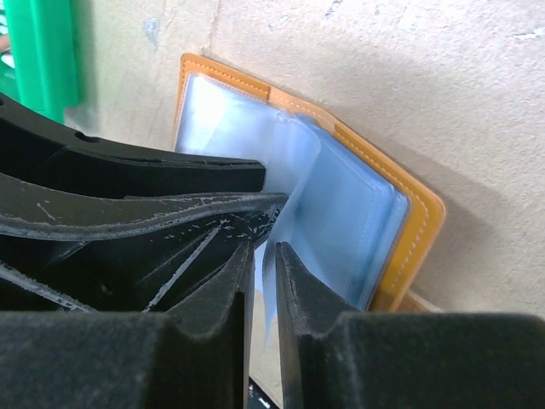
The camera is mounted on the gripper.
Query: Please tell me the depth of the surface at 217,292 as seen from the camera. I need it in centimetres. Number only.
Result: 9.0
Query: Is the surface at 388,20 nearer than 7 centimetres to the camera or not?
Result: no
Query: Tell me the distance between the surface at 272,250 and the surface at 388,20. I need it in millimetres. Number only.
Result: 98
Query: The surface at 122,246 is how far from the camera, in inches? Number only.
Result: 4.9
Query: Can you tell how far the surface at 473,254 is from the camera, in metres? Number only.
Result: 0.132
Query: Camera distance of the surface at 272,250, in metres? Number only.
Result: 0.161
